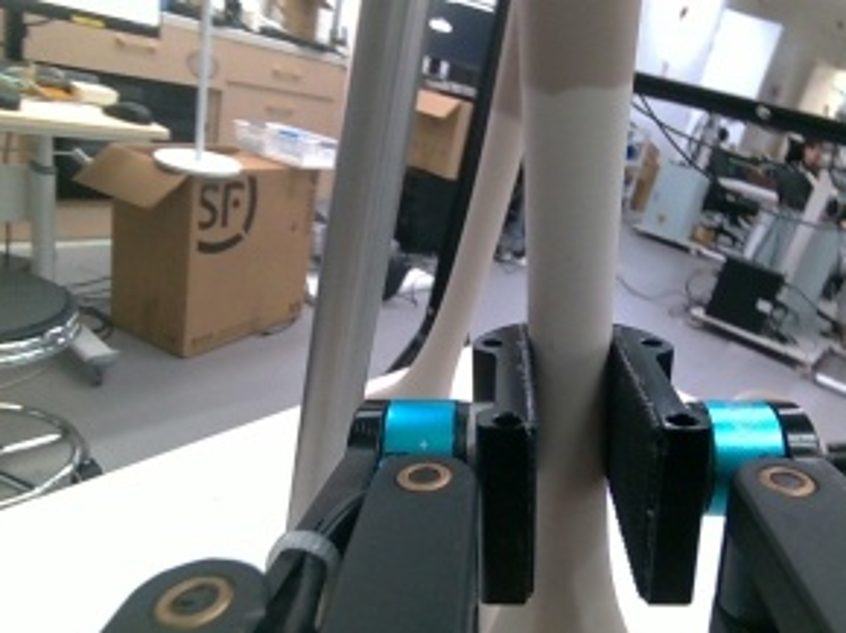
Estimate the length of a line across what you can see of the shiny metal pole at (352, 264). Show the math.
Actual span ≈ 1.8 cm
Endpoints: (321, 260), (385, 269)
Span in the image = √((385 - 321)² + (269 - 260)²) = 65 px
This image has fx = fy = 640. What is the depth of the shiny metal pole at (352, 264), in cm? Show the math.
Distance = focal length × actual span / span in the image = 640 × 1.8 / 65 = 17.7 cm
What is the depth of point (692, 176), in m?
5.108
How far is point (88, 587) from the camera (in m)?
0.322
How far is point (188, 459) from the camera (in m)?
0.451
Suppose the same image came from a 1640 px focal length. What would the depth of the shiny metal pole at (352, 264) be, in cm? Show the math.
Distance = focal length × actual span / span in the image = 1640 × 1.8 / 65 = 45.4 cm
